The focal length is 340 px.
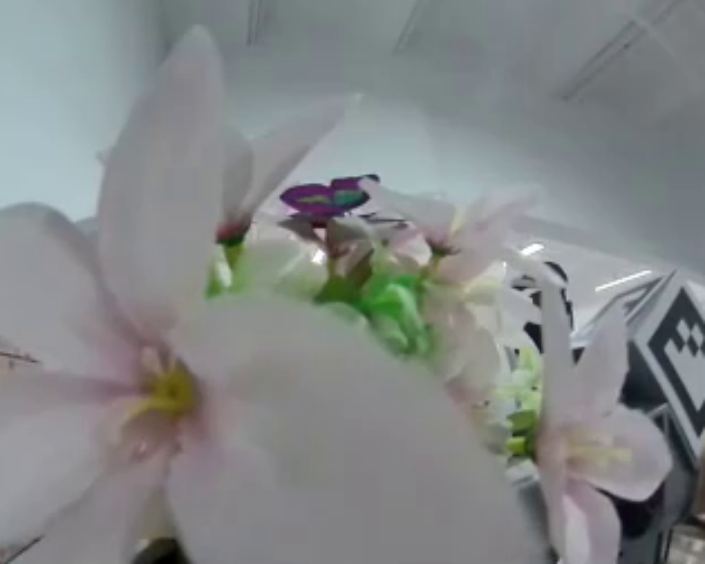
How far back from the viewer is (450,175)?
1975mm

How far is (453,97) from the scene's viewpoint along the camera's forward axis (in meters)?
2.226

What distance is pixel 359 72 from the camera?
1.978 metres

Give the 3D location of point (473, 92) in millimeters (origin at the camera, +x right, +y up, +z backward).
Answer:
(857, 1301, -2332)

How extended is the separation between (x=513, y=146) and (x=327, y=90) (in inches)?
50.36

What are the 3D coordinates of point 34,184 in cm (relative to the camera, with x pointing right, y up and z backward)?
(-57.4, 23.1, -47.5)

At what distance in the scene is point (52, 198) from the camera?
0.543 metres

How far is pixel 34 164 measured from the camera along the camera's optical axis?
471mm

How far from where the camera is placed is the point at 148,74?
4.234 feet

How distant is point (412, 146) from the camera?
6.344 ft

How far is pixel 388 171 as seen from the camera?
1807 mm

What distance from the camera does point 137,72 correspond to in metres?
1.125

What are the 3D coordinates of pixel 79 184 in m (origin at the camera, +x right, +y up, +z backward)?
(-0.643, 0.286, -0.675)
